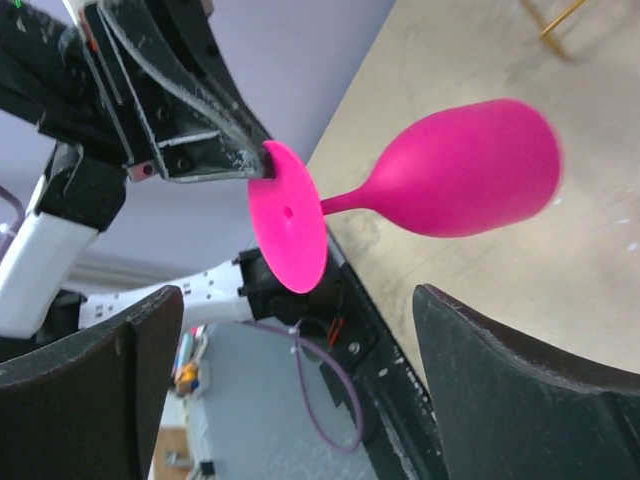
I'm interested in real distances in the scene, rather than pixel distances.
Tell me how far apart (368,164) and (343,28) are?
223 millimetres

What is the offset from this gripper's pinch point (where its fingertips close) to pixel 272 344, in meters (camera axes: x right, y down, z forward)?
(-0.072, 0.157, 0.573)

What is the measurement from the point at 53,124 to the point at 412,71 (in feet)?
1.45

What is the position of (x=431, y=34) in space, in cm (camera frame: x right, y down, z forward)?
(14.2, -26.4, 56.4)

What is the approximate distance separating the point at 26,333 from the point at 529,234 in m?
0.50

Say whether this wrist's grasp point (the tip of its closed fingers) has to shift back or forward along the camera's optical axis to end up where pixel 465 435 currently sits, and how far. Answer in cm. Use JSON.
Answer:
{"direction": "back", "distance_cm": 4.7}

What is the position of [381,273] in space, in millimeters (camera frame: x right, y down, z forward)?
(77, 43, 555)

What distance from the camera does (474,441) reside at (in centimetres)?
9.7

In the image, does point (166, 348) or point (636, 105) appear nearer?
point (166, 348)

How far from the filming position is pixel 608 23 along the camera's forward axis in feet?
1.25

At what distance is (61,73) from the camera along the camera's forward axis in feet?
0.90

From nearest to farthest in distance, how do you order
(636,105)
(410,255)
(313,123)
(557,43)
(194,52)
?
(194,52)
(636,105)
(557,43)
(410,255)
(313,123)

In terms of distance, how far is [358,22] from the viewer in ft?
2.18

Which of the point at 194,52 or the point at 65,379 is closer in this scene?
the point at 65,379

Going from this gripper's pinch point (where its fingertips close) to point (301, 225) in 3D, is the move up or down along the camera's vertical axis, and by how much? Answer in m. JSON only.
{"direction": "up", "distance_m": 0.024}

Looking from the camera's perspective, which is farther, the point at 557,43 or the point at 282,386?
the point at 282,386

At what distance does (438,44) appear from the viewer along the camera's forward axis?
0.55m

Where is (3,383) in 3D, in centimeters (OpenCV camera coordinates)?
(-4.8, 2.2, 6.3)

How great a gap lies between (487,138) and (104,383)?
0.681ft

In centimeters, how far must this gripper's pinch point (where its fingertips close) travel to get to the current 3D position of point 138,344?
5.8

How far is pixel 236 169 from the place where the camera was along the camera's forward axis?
22.2cm

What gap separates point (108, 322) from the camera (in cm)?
10.5

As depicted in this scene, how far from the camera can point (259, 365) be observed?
2.456 ft

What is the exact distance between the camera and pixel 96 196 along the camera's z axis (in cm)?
33.8

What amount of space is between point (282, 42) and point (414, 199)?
513mm

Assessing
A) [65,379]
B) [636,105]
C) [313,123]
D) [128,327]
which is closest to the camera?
[65,379]

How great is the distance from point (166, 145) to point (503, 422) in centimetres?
21.9
